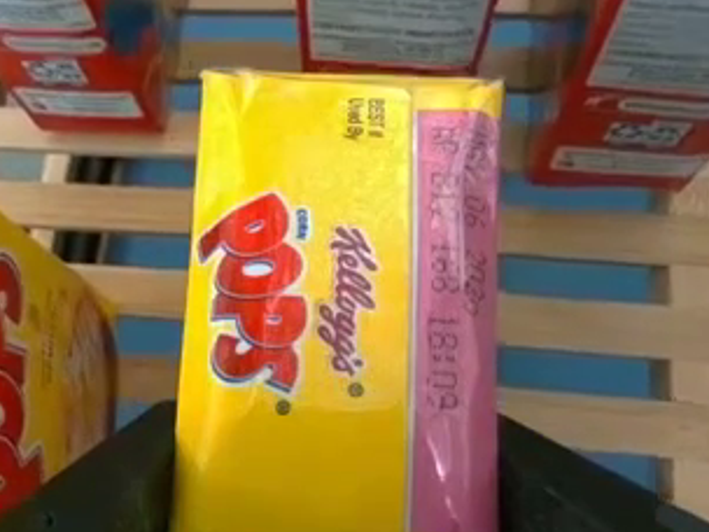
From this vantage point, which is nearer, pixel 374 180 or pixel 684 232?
pixel 374 180

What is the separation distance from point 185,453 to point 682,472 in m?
0.16

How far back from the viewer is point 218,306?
0.09 metres

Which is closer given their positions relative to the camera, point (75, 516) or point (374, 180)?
point (75, 516)

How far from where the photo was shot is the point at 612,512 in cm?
7.3

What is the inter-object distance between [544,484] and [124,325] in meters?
0.17

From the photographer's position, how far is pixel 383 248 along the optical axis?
0.311 feet

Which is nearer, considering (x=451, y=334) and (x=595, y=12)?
(x=451, y=334)

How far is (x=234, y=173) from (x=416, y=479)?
43 mm

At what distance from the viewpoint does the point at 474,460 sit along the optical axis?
8.9 cm

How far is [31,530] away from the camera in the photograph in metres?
0.06

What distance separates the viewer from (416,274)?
94 millimetres

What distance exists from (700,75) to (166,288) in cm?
14.6

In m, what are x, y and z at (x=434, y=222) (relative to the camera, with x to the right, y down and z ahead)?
(0.010, -0.005, 0.097)

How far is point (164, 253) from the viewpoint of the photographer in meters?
0.24

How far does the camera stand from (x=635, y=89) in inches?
6.80

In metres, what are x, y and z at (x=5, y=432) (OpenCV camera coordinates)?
(-0.070, 0.034, 0.143)

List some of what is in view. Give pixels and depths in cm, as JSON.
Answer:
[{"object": "small yellow cardboard cereal box", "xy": [341, 330], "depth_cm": 9.1}]
